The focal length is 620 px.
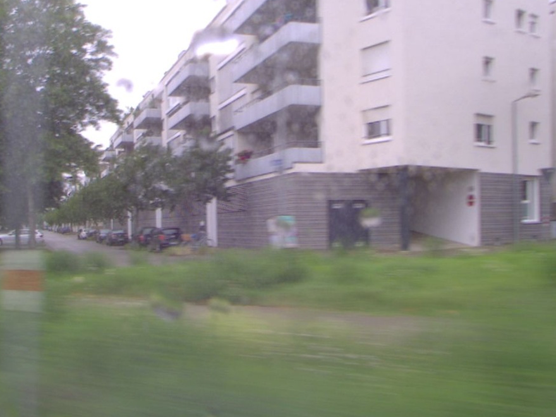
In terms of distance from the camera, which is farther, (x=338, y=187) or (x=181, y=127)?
(x=181, y=127)

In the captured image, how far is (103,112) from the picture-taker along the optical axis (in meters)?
36.5

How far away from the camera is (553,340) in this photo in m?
4.34

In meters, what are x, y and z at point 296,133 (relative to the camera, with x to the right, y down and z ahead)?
(0.89, -3.85, 33.76)

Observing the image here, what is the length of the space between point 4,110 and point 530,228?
28800 millimetres

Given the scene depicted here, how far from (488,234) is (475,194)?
206 cm

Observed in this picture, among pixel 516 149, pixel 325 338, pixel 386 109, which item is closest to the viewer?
pixel 325 338

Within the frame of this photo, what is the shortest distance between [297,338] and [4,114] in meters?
32.1

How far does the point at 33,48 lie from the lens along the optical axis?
9.50 feet

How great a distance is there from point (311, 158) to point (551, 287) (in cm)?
2048

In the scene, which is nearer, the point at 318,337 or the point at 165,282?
the point at 318,337

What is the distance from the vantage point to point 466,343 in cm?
424

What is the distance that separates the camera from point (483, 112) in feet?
104

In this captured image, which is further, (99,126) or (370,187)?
(99,126)

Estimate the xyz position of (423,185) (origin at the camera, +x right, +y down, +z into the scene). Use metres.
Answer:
(8.07, -1.22, 35.72)

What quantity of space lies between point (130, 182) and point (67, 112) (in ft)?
37.9

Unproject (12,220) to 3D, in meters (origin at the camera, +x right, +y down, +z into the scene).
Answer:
(-16.12, 0.68, 36.48)

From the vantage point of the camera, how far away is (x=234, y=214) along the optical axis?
42.5 metres

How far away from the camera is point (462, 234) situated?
107 ft

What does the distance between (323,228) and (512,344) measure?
25.4m

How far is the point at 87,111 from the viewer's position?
35.5 meters

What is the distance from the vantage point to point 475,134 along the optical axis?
3120 centimetres

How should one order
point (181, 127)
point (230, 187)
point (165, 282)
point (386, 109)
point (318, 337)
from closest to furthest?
point (318, 337) → point (165, 282) → point (386, 109) → point (230, 187) → point (181, 127)
